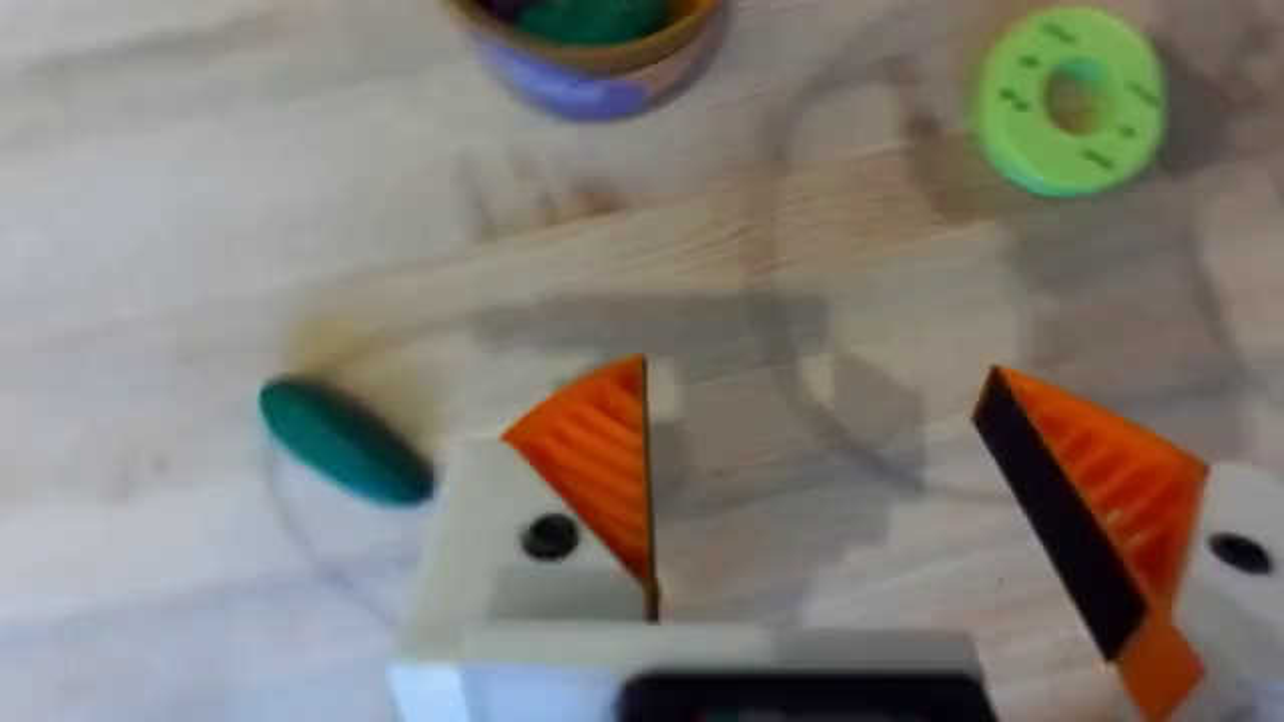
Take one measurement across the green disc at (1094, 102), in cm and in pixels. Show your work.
True size ≈ 9.0 cm
Edge pixels: (976, 102), (1164, 102)
Size in pixels = 1164 − 976 = 188 px
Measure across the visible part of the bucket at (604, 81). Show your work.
True size ≈ 9.5 cm
Edge pixels: (482, 60), (701, 60)
Size in pixels = 701 − 482 = 219 px
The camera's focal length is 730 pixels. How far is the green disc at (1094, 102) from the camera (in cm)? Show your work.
Depth = focal length × true size / size in pixels = 730 × 9.0 / 188 = 34.9 cm
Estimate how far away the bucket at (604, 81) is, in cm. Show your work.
Depth = focal length × true size / size in pixels = 730 × 9.5 / 219 = 31.7 cm
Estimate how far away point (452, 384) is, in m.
0.358
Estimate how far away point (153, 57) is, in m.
0.356
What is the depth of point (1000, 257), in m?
0.367
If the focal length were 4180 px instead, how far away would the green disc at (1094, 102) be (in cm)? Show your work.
Depth = focal length × true size / size in pixels = 4180 × 9.0 / 188 = 200.1 cm
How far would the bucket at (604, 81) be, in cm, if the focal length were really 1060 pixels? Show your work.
Depth = focal length × true size / size in pixels = 1060 × 9.5 / 219 = 46.0 cm
